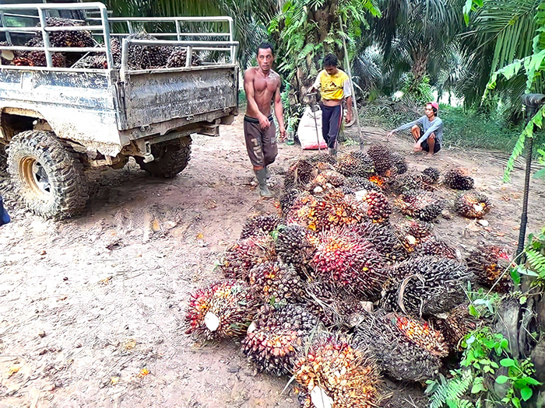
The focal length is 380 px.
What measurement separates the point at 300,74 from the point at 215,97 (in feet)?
12.7

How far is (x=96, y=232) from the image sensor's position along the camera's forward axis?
404 cm

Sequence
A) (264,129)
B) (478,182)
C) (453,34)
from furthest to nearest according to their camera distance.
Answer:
(453,34) → (478,182) → (264,129)

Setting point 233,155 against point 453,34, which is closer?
point 233,155

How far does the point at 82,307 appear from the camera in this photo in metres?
2.88

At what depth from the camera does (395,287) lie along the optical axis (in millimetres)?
2354

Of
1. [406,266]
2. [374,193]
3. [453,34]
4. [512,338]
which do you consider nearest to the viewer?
[512,338]

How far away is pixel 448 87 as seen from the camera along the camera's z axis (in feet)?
51.4

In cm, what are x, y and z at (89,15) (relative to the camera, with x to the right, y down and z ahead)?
(-308, -319, 639)

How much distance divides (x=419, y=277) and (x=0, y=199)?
2.65 meters

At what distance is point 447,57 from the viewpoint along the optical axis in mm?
12492

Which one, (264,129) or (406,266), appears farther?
(264,129)

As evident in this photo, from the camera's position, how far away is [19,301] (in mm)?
2955

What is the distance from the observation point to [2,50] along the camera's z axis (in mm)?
4113

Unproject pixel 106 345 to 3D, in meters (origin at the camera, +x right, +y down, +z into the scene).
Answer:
(-1.09, 0.93, 2.49)

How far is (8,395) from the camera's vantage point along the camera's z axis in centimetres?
211

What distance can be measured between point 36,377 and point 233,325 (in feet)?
3.90

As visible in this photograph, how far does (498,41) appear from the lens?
204 inches

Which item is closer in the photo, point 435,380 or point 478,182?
point 435,380

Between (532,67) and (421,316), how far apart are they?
152 cm

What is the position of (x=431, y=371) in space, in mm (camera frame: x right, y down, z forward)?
(844, 891, 2006)

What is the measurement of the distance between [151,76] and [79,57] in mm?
1262

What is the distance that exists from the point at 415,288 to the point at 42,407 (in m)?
2.20
